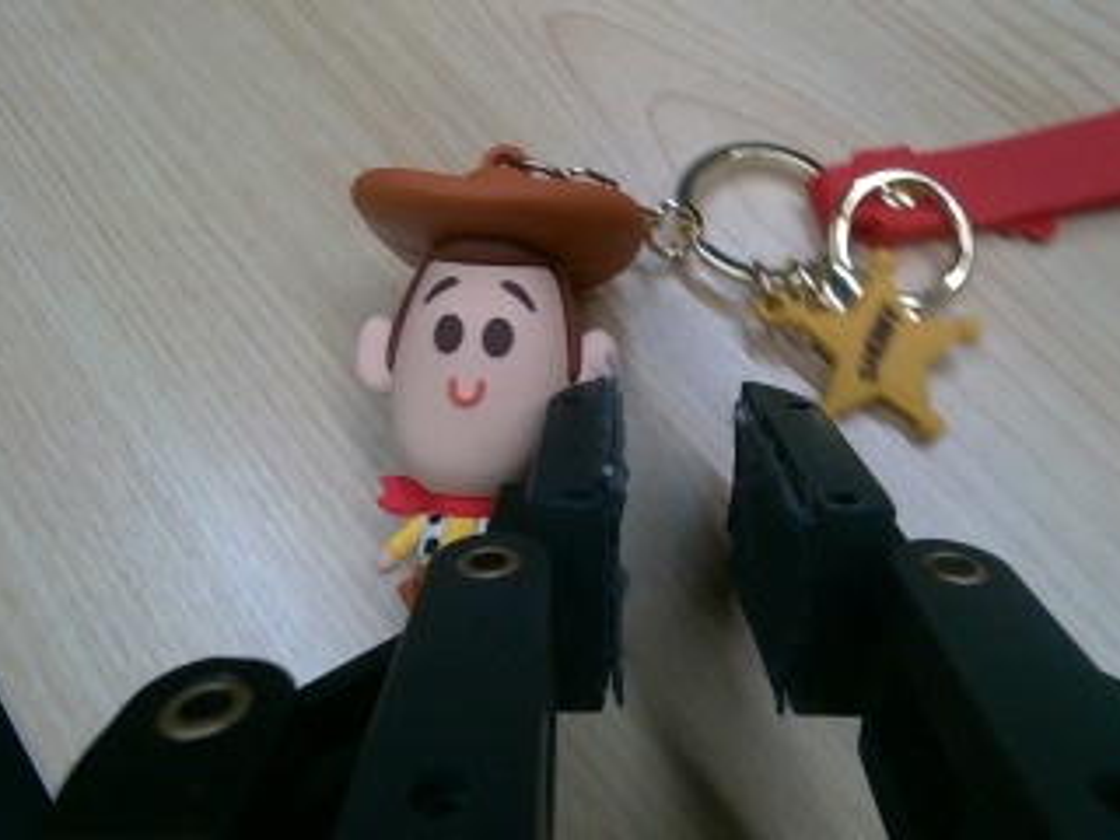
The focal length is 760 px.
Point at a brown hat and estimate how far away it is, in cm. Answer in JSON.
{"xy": [572, 218], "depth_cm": 8.7}
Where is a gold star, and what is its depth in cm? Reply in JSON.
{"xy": [880, 348], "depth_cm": 11.6}
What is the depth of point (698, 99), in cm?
14.4
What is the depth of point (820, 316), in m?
0.118
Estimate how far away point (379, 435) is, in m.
0.119
